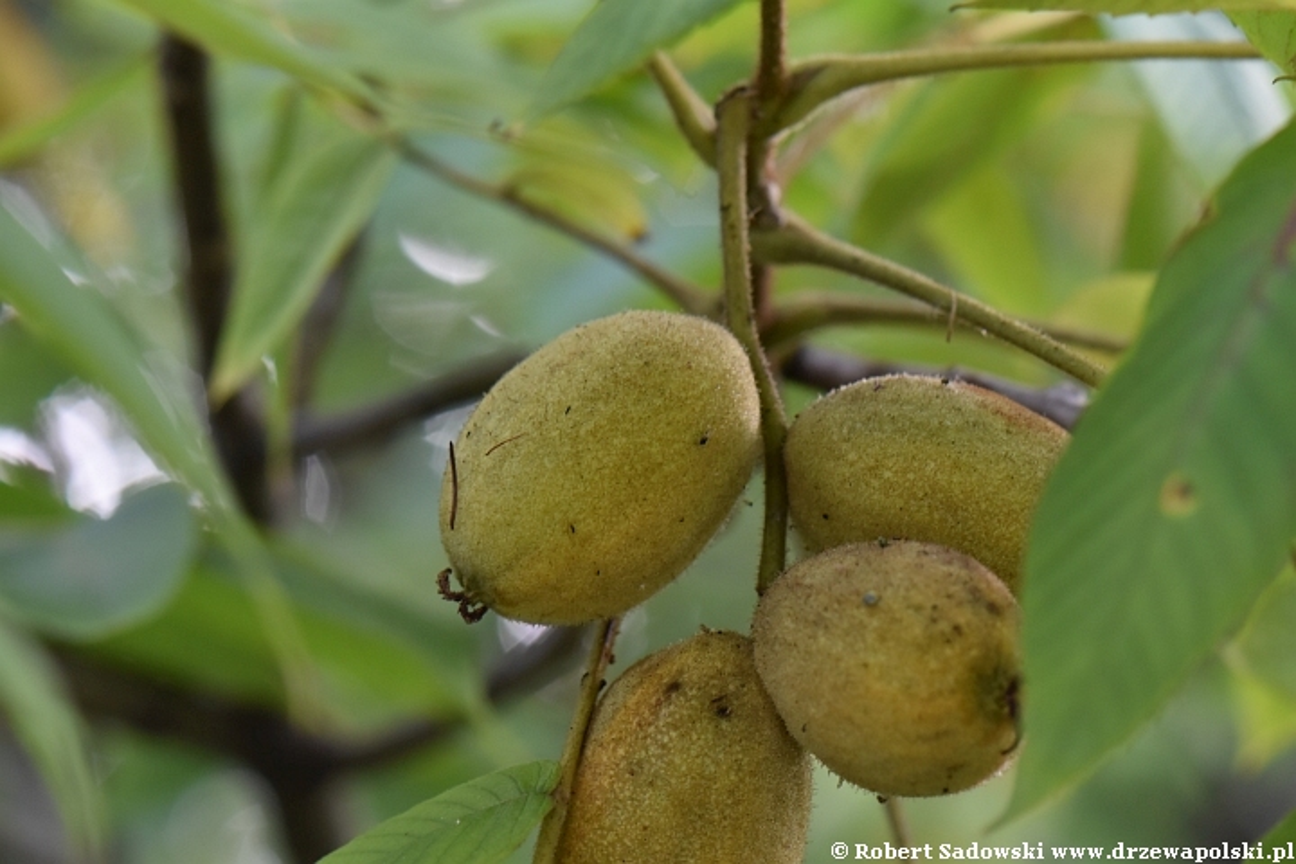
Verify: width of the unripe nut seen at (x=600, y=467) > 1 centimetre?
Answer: yep
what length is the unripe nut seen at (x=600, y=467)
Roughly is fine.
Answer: close to 5 centimetres
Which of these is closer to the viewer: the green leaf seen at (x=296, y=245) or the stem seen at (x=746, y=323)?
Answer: The stem.
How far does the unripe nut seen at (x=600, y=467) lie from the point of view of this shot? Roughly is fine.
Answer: Estimated at 28 centimetres.
